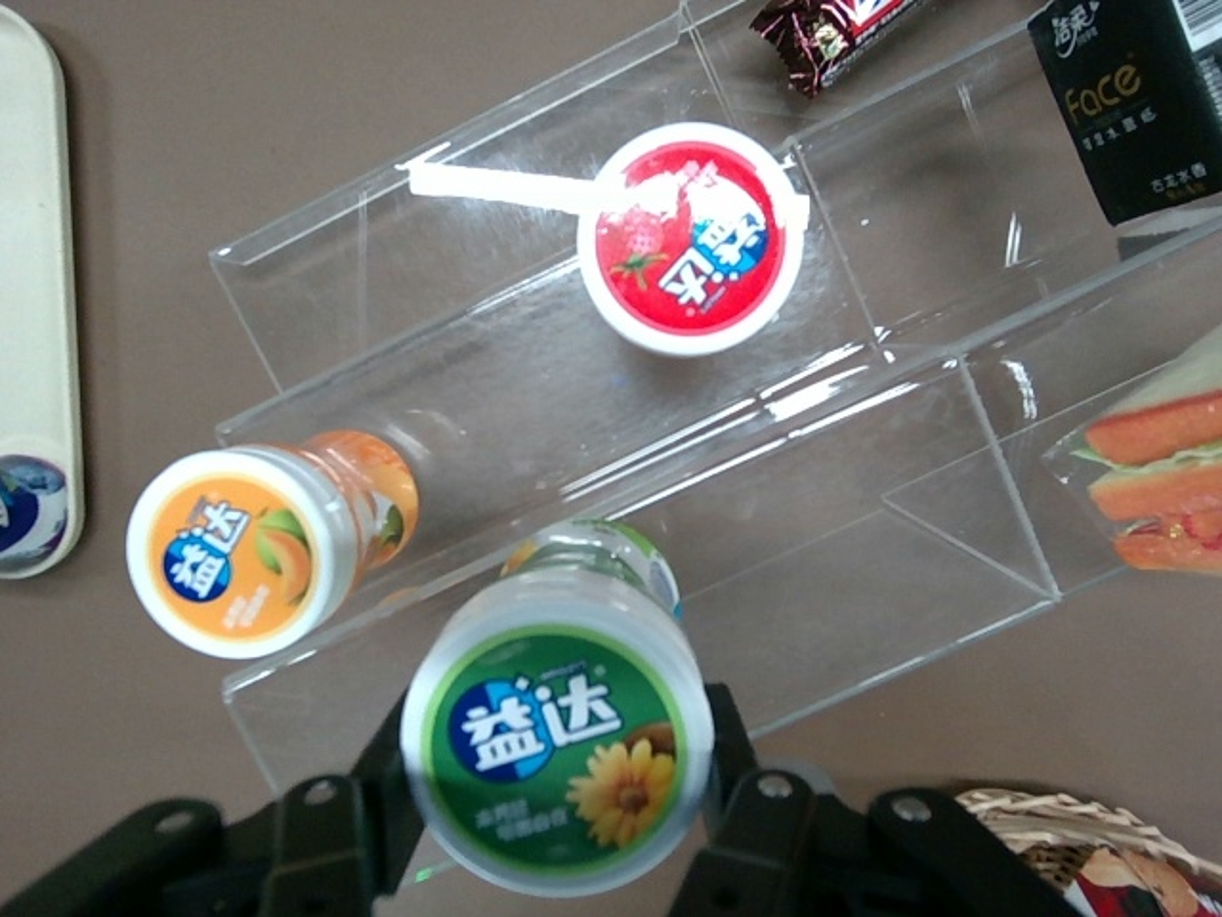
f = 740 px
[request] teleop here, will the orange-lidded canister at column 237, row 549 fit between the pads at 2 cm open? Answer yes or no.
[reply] no
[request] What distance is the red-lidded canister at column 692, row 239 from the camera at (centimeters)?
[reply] about 17.7 cm
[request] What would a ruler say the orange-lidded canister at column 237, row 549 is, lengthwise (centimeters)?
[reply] about 9.3 cm
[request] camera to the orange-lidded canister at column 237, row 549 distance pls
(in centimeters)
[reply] about 18.7 cm
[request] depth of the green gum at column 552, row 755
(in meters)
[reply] about 0.122 m
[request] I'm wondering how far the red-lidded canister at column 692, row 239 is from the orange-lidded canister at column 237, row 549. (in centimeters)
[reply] about 13.8 cm
